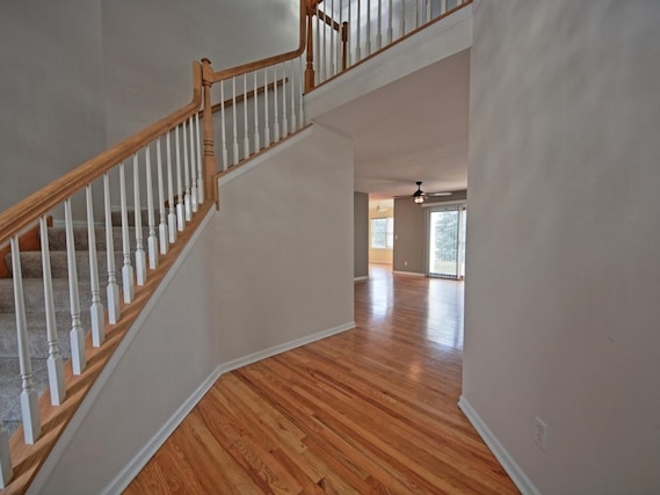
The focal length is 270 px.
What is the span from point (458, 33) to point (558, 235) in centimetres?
149

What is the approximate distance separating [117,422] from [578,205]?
209 centimetres

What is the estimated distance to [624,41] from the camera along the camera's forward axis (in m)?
0.76

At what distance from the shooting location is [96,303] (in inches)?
47.1

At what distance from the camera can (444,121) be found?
2.63 m

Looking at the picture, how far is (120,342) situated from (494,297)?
1894 mm

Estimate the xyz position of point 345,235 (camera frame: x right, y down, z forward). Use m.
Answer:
(0.18, -0.14, 3.14)

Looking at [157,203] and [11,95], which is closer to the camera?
[11,95]

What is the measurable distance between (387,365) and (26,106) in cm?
374

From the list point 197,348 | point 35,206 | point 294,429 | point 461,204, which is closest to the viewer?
point 35,206

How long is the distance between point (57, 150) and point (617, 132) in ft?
12.1

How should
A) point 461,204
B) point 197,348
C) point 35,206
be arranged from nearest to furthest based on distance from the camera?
point 35,206
point 197,348
point 461,204

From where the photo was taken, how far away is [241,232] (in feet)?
7.56

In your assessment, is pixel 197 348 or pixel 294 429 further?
pixel 197 348

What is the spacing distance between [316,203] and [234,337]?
152 cm

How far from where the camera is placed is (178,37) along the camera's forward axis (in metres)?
2.95

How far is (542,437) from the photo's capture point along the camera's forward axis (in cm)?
107

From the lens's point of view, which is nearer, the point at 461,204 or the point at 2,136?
the point at 2,136

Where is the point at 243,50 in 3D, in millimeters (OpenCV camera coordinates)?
(-1105, -2510, 3410)

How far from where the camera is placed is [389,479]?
127 cm

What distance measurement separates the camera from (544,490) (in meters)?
1.05

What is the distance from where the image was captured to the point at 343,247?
3.14 m

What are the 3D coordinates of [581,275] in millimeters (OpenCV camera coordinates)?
(871, 97, 901)
